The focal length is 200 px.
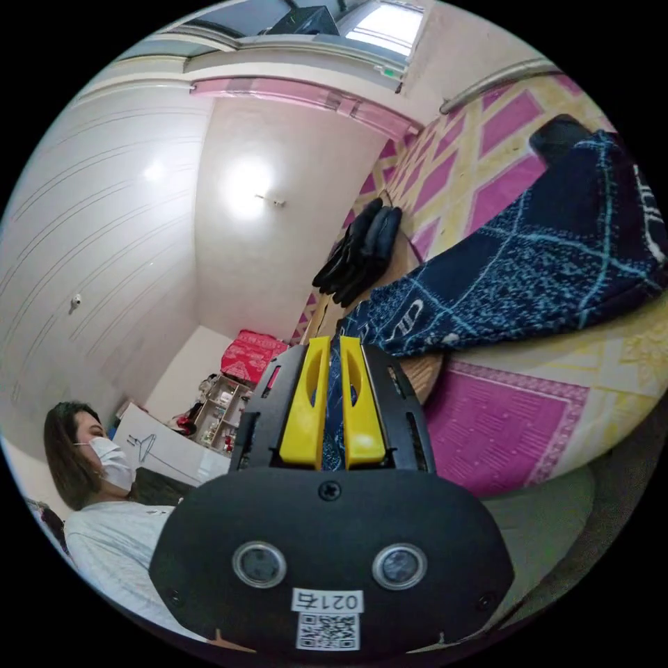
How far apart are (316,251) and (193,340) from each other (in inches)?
120.13

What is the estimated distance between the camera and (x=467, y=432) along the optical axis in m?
0.143

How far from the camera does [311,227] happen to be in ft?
6.829

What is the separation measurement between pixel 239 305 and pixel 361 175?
2662 mm

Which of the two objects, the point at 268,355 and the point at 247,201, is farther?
the point at 268,355

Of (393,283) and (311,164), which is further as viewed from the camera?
(311,164)

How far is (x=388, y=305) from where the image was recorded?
1.342 feet

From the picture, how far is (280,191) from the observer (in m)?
1.800

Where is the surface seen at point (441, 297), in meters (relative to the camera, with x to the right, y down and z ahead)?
(0.143, -0.058, 0.242)

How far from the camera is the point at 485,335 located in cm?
14.9

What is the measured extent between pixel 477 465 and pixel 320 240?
2.452m

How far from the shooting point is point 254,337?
11.021 ft

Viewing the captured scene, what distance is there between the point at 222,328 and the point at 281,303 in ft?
5.276

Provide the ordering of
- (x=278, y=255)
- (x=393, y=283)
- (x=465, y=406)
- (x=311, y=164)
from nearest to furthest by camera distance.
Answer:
(x=465, y=406)
(x=393, y=283)
(x=311, y=164)
(x=278, y=255)

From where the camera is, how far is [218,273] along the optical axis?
266.8cm

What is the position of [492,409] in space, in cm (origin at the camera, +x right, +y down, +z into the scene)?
(13.1, 5.8, 12.8)

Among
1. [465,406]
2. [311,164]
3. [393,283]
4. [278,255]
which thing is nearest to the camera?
[465,406]

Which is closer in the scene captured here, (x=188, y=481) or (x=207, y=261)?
(x=188, y=481)

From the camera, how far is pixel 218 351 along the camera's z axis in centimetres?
344.3

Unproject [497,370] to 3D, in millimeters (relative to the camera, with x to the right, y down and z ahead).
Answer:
(141, 27, 137)

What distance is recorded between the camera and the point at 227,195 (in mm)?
1836

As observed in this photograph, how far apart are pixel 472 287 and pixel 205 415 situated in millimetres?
3599

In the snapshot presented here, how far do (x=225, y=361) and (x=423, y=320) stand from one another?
339.2 centimetres
